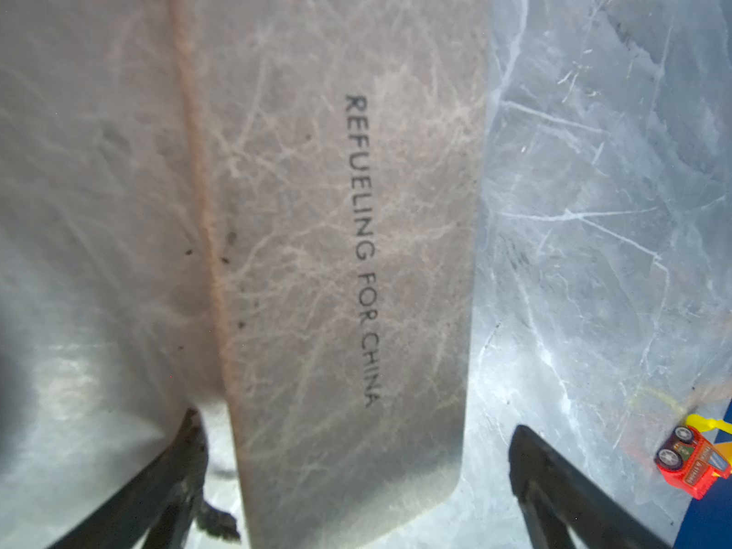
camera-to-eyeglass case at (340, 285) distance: 7.1 centimetres
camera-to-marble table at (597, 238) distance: 16.0 centimetres
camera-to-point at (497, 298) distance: 13.9 centimetres
